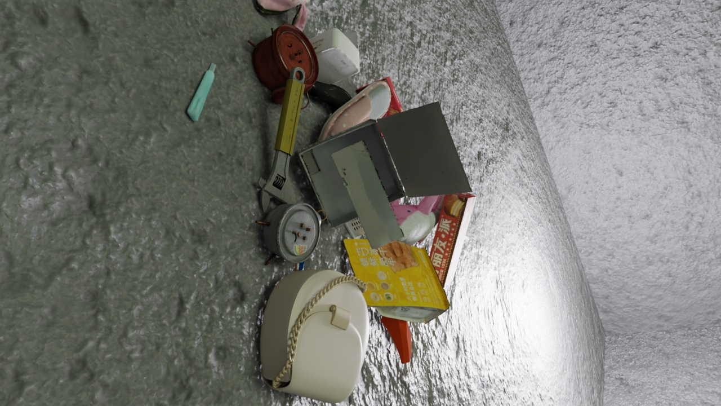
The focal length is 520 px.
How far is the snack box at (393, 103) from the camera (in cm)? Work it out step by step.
Edges: (380, 79), (394, 114)
True size across the view ≈ 9.1 cm
Apparent size = √((394 - 380)² + (114 - 79)²) = 38 px
Distance from the camera = focal length × true size / apparent size = 520 × 9.1 / 38 = 124.5 cm
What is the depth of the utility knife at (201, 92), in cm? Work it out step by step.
Edges: (213, 62), (190, 119)
True size across the view ≈ 9.7 cm
Apparent size = √((213 - 190)² + (119 - 62)²) = 61 px
Distance from the camera = focal length × true size / apparent size = 520 × 9.7 / 61 = 82.7 cm
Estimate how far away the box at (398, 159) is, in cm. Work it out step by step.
Edges: (312, 188), (456, 148)
True size across the view ≈ 27.2 cm
Apparent size = √((456 - 312)² + (188 - 148)²) = 149 px
Distance from the camera = focal length × true size / apparent size = 520 × 27.2 / 149 = 94.9 cm
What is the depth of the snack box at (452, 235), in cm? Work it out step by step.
Edges: (469, 193), (443, 288)
True size across the view ≈ 24.9 cm
Apparent size = √((469 - 443)² + (288 - 193)²) = 98 px
Distance from the camera = focal length × true size / apparent size = 520 × 24.9 / 98 = 132.1 cm
